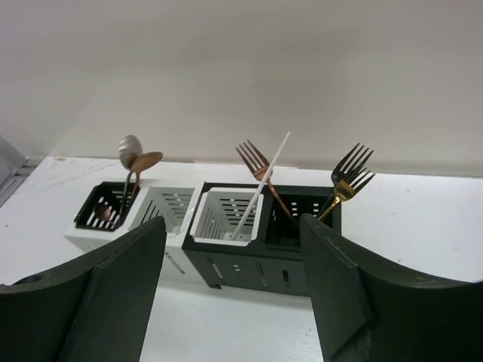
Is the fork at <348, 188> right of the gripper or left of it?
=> For the fork at <348, 188>, it's right.
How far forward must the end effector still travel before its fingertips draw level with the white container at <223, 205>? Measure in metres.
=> 0.173 metres ahead.
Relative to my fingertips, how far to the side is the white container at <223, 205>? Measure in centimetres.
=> Best guess: 2.2 centimetres to the left.
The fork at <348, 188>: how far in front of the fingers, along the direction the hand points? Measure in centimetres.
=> The fork at <348, 188>: 13.8 centimetres.
